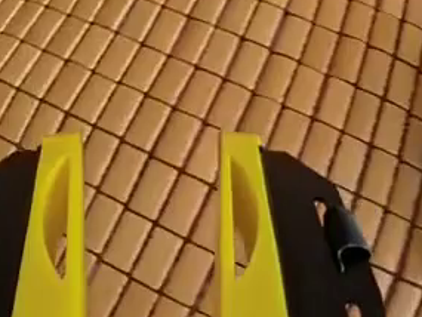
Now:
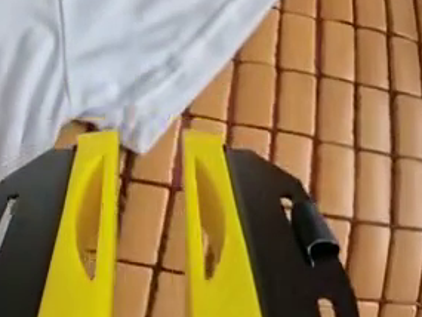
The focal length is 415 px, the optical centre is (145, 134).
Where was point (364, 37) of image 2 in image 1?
[361, 97]
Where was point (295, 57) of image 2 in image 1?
[298, 100]
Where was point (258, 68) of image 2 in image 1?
[267, 102]
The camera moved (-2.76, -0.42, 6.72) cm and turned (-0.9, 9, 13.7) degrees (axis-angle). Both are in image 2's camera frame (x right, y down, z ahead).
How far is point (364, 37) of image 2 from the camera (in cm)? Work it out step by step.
Same point in image 1: (361, 97)
Lens distortion: too large to triangulate
Depth by eye ≈ 20.0 cm
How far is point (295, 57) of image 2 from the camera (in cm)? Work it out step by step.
Same point in image 1: (298, 100)
Lens distortion: too large to triangulate
Depth by eye ≈ 19.8 cm
